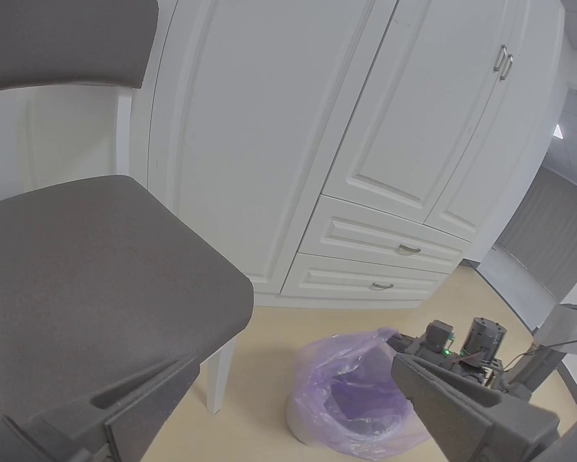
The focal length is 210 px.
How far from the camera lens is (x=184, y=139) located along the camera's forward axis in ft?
1.302

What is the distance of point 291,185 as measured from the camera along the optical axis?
1.634ft

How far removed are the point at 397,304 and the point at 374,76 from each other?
915 mm

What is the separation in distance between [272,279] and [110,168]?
1.710ft

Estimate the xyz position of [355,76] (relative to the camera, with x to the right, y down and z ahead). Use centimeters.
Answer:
(13.6, -32.7, 38.5)

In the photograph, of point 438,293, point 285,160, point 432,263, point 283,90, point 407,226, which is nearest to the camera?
point 283,90

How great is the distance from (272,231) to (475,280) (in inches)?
88.89

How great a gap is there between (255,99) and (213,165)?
0.159m

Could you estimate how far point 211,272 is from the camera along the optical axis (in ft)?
0.670

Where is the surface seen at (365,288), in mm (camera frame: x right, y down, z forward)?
(296, 216, 766)

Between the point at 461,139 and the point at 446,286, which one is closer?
the point at 461,139

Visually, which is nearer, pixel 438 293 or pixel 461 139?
pixel 461 139

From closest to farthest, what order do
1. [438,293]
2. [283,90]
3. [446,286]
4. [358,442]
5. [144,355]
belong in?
[144,355]
[358,442]
[283,90]
[438,293]
[446,286]

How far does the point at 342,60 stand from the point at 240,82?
206 millimetres

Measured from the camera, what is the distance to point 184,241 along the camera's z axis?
0.760 ft

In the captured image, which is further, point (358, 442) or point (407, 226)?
point (407, 226)

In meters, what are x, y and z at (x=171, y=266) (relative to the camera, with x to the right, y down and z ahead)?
(-0.115, 0.033, 0.192)

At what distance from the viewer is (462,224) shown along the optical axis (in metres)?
0.689

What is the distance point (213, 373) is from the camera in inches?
10.70

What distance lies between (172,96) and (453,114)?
675 mm

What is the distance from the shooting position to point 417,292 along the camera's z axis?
87.4 cm

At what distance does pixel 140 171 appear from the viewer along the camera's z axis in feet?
1.339

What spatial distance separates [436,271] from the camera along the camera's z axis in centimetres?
81.1
